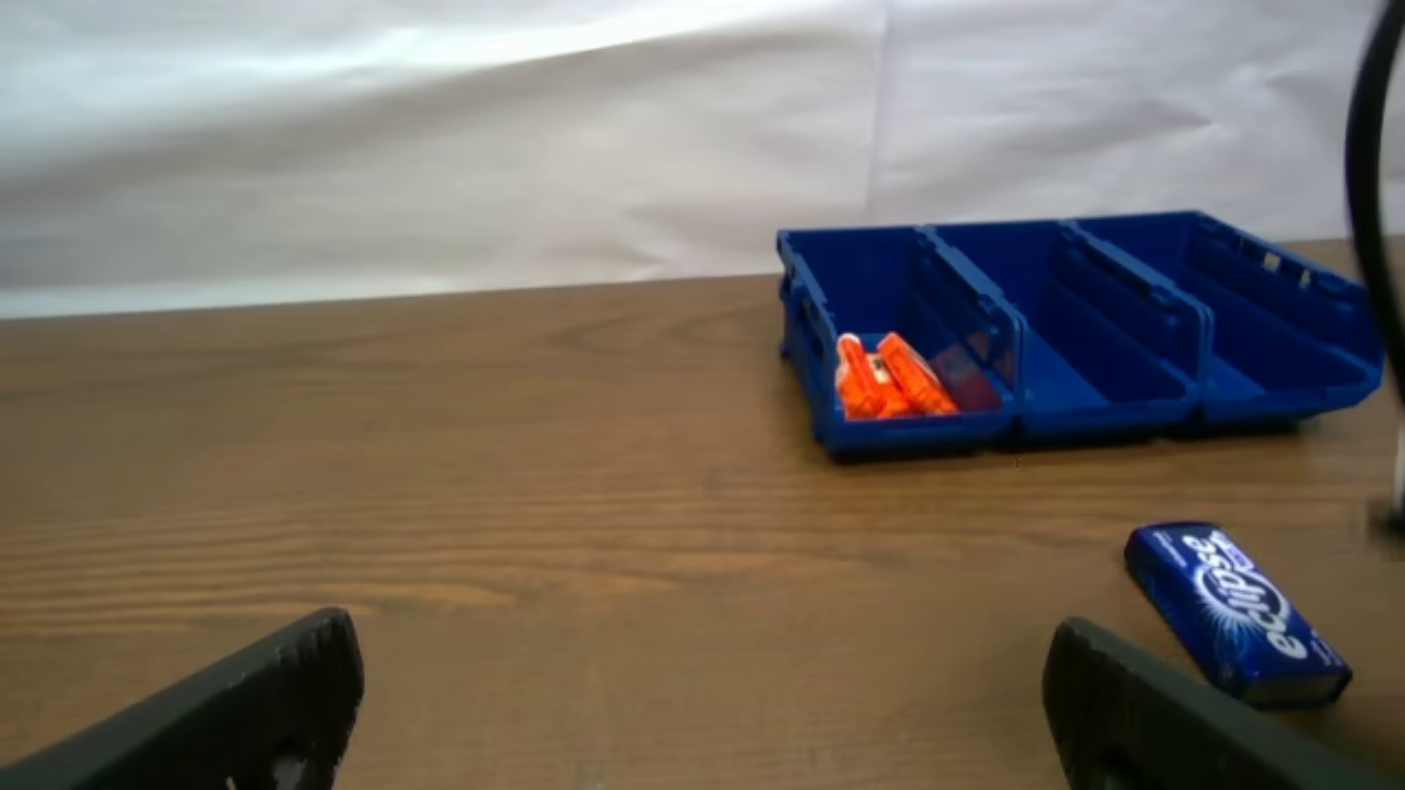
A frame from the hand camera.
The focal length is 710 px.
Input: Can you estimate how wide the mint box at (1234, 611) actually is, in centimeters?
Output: Approx. 4.4 centimeters
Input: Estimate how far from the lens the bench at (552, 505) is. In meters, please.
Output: Approx. 0.372 meters
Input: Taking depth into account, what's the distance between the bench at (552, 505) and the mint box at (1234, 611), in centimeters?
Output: Approx. 30.0 centimeters
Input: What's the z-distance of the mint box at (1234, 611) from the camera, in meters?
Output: Approx. 0.271 meters
